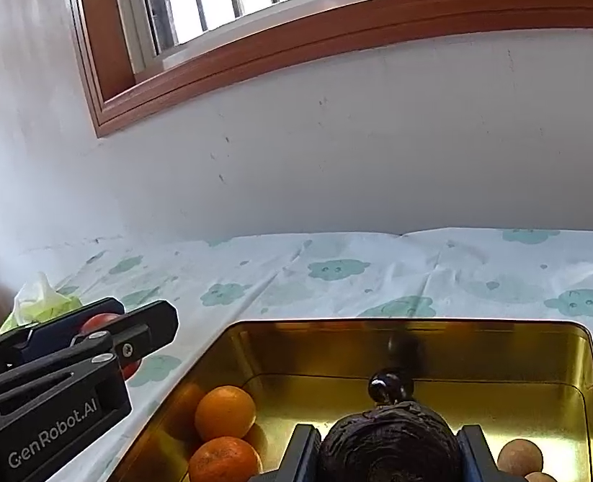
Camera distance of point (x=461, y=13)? 46.7cm
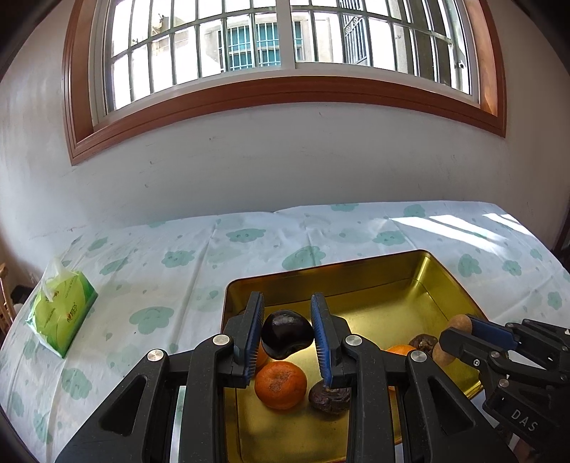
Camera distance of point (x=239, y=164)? 51.7cm
